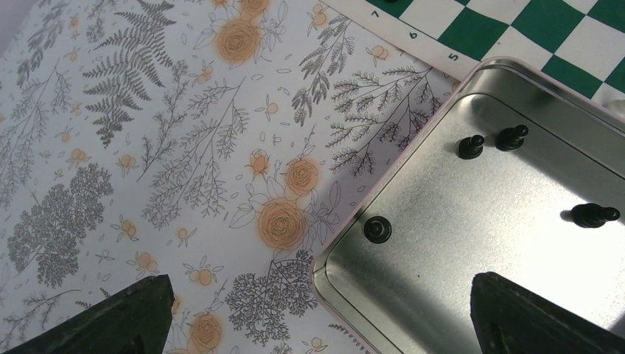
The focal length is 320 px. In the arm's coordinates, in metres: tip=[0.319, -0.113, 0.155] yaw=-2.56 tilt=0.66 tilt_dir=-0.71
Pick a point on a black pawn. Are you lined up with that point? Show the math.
Black pawn: at (511, 136)
Spot straight below the gripper: (362, 259)
Gap right in the image ≈ 0.103 m
Gap up in the image ≈ 0.081 m
Image right, in the arm's axes = (cos(yaw), sin(yaw)) = (cos(-2.56), sin(-2.56)) = (-0.836, -0.549)
Image up, in the arm's axes = (-sin(yaw), cos(yaw)) = (0.549, -0.836)
Move = gap right · image right + gap up · image up = 0.103 · (-0.836, -0.549) + 0.081 · (0.549, -0.836) = (-0.042, -0.124) m
Goal = tip + move = (0.319, -0.113) + (-0.042, -0.124) = (0.277, -0.237) m
Length of the move = √((-0.042)² + (-0.124)²) = 0.131 m
Lined up (within 0.02 m)? 0.131 ≥ 0.02, so no
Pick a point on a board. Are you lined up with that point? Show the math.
Board: at (563, 35)
Spot straight below the gripper: (362, 259)
Gap right in the image ≈ 0.152 m
Gap up in the image ≈ 0.159 m
Image right, in the arm's axes = (cos(yaw), sin(yaw)) = (cos(-2.56), sin(-2.56)) = (-0.836, -0.549)
Image up, in the arm's axes = (-sin(yaw), cos(yaw)) = (0.549, -0.836)
Move = gap right · image right + gap up · image up = 0.152 · (-0.836, -0.549) + 0.159 · (0.549, -0.836) = (-0.040, -0.216) m
Goal = tip + move = (0.319, -0.113) + (-0.040, -0.216) = (0.279, -0.329) m
Length of the move = √((-0.040)² + (-0.216)²) = 0.220 m
Lined up (within 0.02 m)? 0.220 ≥ 0.02, so no
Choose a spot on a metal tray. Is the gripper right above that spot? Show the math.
Metal tray: at (476, 214)
Spot straight below the gripper: (362, 259)
Gap right in the image ≈ 0.081 m
Gap up in the image ≈ 0.030 m
Image right, in the arm's axes = (cos(yaw), sin(yaw)) = (cos(-2.56), sin(-2.56)) = (-0.836, -0.549)
Image up, in the arm's axes = (-sin(yaw), cos(yaw)) = (0.549, -0.836)
Move = gap right · image right + gap up · image up = 0.081 · (-0.836, -0.549) + 0.030 · (0.549, -0.836) = (-0.051, -0.070) m
Goal = tip + move = (0.319, -0.113) + (-0.051, -0.070) = (0.268, -0.183) m
Length of the move = √((-0.051)² + (-0.070)²) = 0.087 m
Lined up (within 0.02 m)? 0.087 ≥ 0.02, so no
